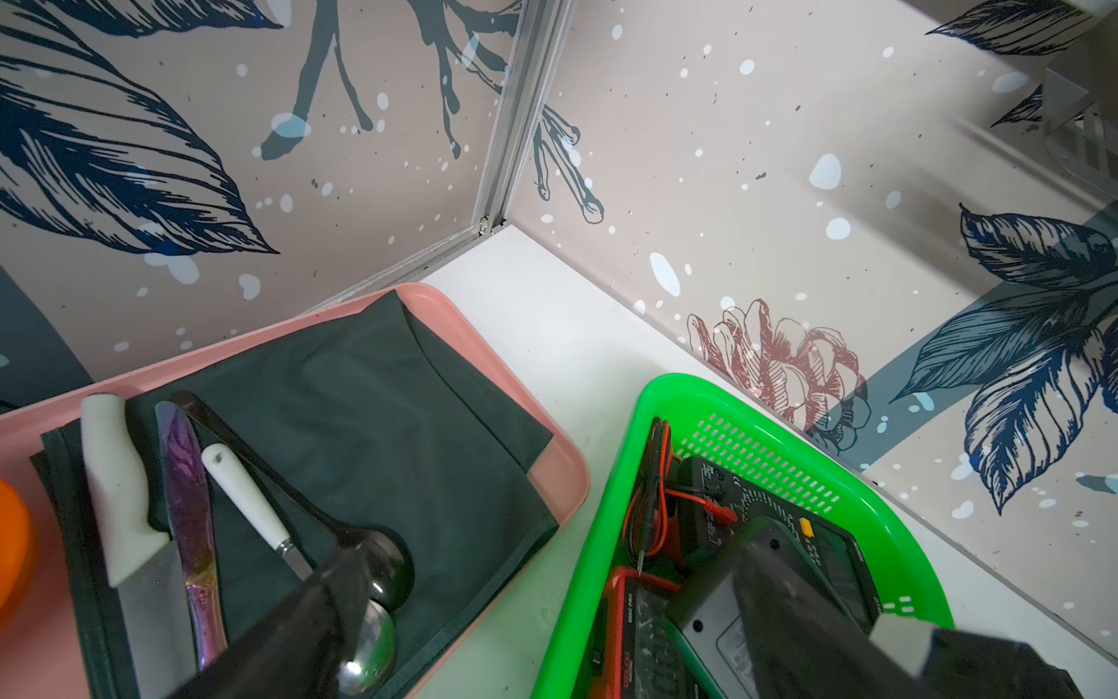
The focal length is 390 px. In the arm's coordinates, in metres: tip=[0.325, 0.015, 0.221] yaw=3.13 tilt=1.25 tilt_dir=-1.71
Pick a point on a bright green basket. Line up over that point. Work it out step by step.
Bright green basket: pixel (724, 430)
Spot straight below the gripper: (425, 667)
Offset right in the picture ≈ 0.217 m
Offset up in the picture ≈ 0.160 m
Picture right, in the arm's axes = (cos(yaw), sin(yaw)) = (cos(3.13), sin(3.13)) = (-1.000, 0.012)
Picture up, in the arm's axes = (-sin(yaw), cos(yaw)) = (-0.012, -1.000)
Move = offset right · picture right + offset up · picture up = 0.217 · (-1.000, 0.012) + 0.160 · (-0.012, -1.000) = (-0.219, -0.157) m
New position = tip + move = (0.325, 0.015) + (-0.219, -0.157) = (0.106, -0.142) m
Length of the move = √((-0.219)² + (-0.157)²) = 0.269 m
Lined up before moving (within 0.02 m)? 0.269 ≥ 0.02, so no
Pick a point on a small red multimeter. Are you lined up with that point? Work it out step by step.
Small red multimeter: pixel (642, 663)
Spot straight below the gripper: (425, 667)
Offset right in the picture ≈ 0.120 m
Offset up in the picture ≈ 0.002 m
Picture right, in the arm's axes = (cos(yaw), sin(yaw)) = (cos(3.13), sin(3.13)) = (-1.000, 0.012)
Picture up, in the arm's axes = (-sin(yaw), cos(yaw)) = (-0.012, -1.000)
Move = offset right · picture right + offset up · picture up = 0.120 · (-1.000, 0.012) + 0.002 · (-0.012, -1.000) = (-0.120, -0.001) m
New position = tip + move = (0.325, 0.015) + (-0.120, -0.001) = (0.205, 0.014) m
Length of the move = √((-0.120)² + (-0.001)²) = 0.120 m
Lined up (within 0.02 m)? 0.120 ≥ 0.02, so no
